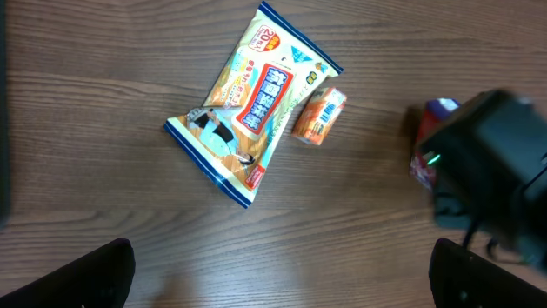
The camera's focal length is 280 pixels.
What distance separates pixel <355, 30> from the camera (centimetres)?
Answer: Roughly 41.0 cm.
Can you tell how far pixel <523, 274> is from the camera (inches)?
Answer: Roughly 20.0 in.
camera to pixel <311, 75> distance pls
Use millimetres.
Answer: Roughly 369 mm.
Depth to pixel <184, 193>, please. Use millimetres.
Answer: Roughly 372 mm.
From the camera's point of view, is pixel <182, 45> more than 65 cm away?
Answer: No.
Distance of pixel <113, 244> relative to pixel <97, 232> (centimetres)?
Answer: Roughly 32.1 cm.
